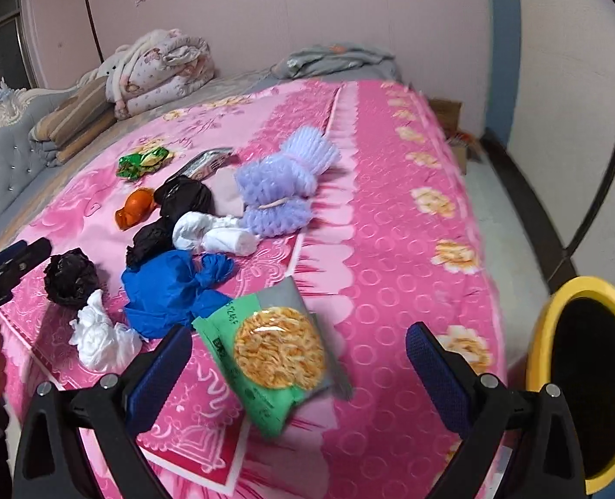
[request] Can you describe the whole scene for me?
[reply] A robot gripper is reaching over a bed with a bright pink cover, where crumpled plastic bags, snack packets and a lavender bundle are laid out. Folded blankets are piled toward the back. A yellow-rimmed bin stands on the right.
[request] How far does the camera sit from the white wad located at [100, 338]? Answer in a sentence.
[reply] Seen from the camera, the white wad located at [100, 338] lies at a depth of 128 mm.
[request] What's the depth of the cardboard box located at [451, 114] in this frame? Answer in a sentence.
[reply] The range from the camera to the cardboard box located at [451, 114] is 1150 mm.
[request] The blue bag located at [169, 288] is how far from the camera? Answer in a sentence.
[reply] The depth of the blue bag located at [169, 288] is 169 mm.
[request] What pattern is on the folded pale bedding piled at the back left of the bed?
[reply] Small scattered prints
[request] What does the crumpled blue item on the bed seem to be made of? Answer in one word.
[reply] Plastic
